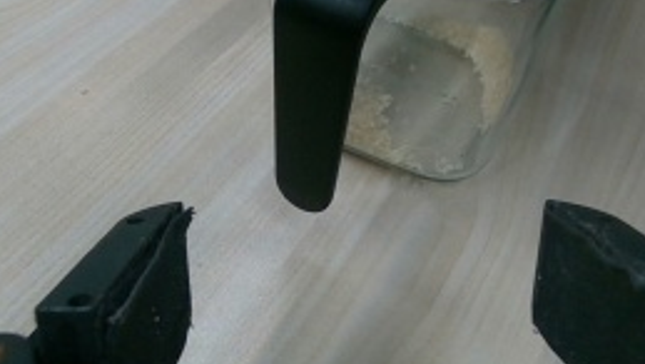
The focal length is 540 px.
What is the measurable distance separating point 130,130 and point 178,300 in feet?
0.33

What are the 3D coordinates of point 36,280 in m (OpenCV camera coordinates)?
(-0.077, 0.026, 0.143)

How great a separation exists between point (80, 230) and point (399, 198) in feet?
0.30

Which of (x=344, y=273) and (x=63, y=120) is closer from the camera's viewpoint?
(x=344, y=273)

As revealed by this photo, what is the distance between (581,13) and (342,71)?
160 millimetres

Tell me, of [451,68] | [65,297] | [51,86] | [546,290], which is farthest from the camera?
[51,86]

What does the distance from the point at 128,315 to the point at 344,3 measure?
6.5 centimetres

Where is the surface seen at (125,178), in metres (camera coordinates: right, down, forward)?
(-0.060, -0.001, 0.165)

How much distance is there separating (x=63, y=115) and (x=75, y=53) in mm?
31

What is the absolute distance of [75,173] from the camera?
0.17m

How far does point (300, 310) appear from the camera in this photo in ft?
0.46

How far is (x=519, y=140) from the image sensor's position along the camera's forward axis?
178 mm

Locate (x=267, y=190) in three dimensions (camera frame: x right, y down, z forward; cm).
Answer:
(-1.7, 0.3, 16.4)

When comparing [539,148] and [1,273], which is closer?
[1,273]

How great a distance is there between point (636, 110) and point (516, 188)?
60mm

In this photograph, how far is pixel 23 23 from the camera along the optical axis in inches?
8.15

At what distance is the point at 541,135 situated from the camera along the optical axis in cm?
18.0

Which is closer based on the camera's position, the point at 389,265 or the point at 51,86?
the point at 389,265

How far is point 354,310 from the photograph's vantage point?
0.464ft

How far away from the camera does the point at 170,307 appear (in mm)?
87

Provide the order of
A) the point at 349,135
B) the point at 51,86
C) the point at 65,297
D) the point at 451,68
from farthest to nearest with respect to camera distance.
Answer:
the point at 51,86 → the point at 349,135 → the point at 451,68 → the point at 65,297

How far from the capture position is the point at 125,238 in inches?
3.24

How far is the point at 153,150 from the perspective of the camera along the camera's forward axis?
171 millimetres
